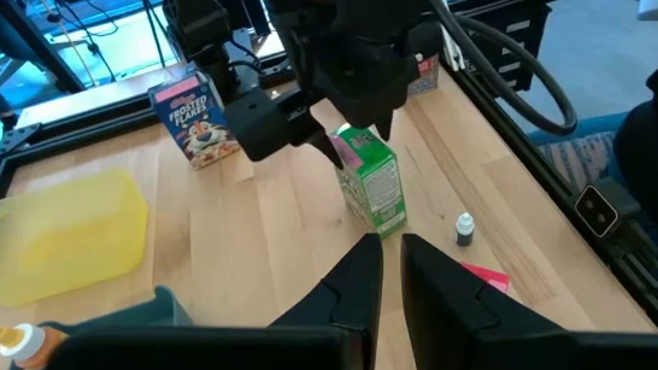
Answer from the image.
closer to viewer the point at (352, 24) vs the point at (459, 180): the point at (352, 24)
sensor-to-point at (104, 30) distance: 272.0 centimeters
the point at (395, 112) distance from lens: 57.4 centimeters
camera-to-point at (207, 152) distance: 56.7 centimeters
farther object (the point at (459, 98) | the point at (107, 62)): the point at (107, 62)
